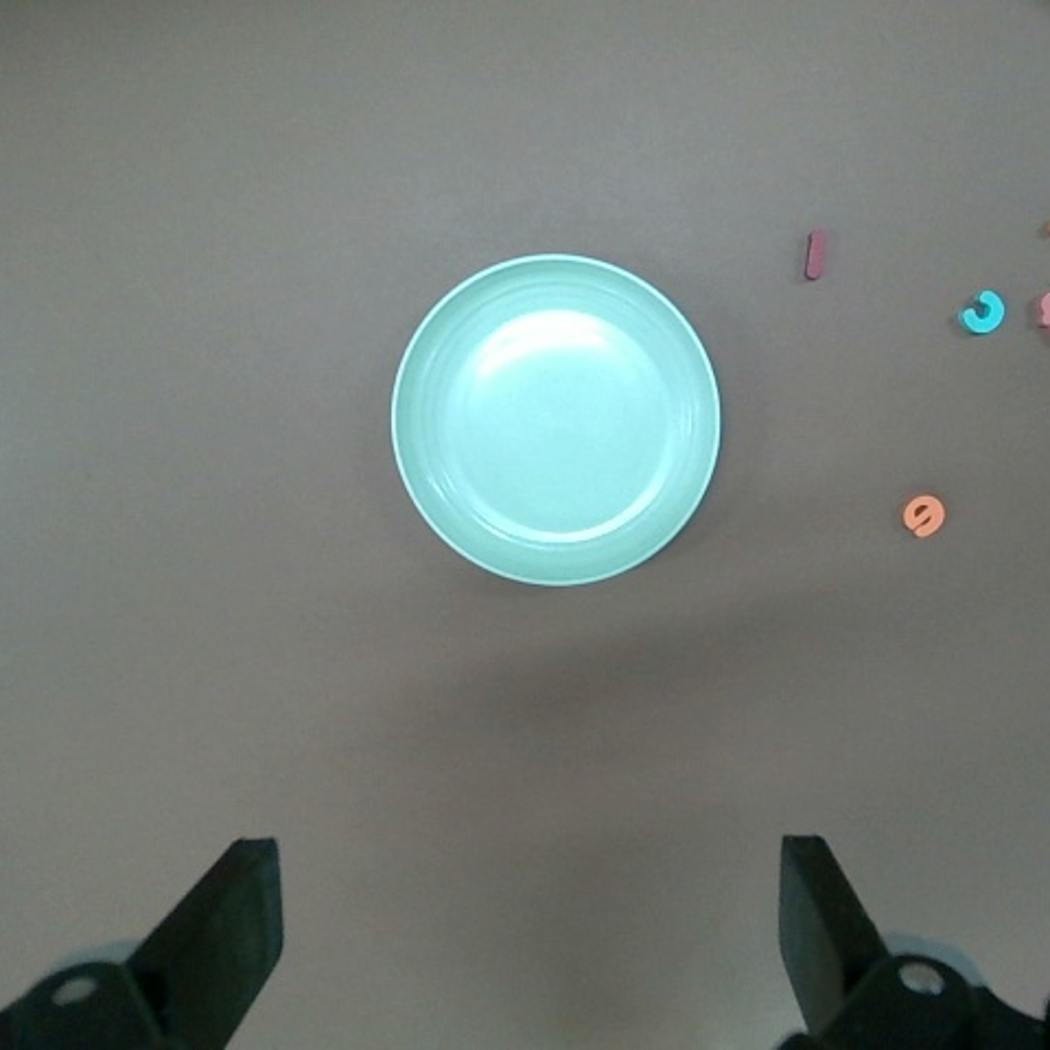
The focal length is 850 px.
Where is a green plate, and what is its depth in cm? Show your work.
Position in the image: (554, 423)
Edges: (392, 421), (720, 421)
Size in pixels = 720 - 392 = 328 px
Actual size ≈ 19.7 cm
Depth = focal length × actual size / size in pixels = 850 × 19.7 / 328 = 51.1 cm
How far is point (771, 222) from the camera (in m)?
0.510
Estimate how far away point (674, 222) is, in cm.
51.0
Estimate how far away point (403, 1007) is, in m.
0.613
